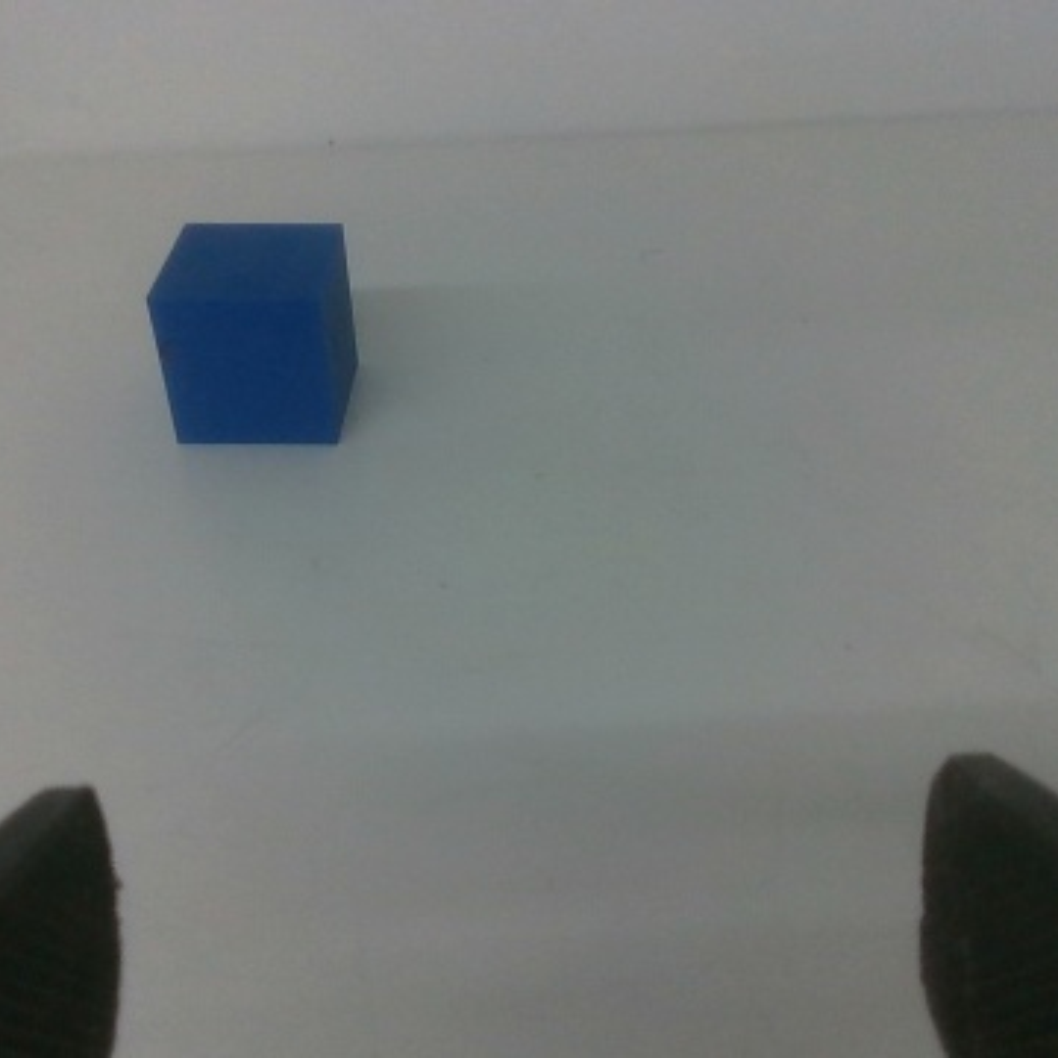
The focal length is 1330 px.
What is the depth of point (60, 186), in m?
0.576
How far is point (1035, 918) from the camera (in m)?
0.096
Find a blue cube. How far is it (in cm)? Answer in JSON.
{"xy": [248, 298], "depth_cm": 36.4}
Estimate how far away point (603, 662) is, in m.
0.320
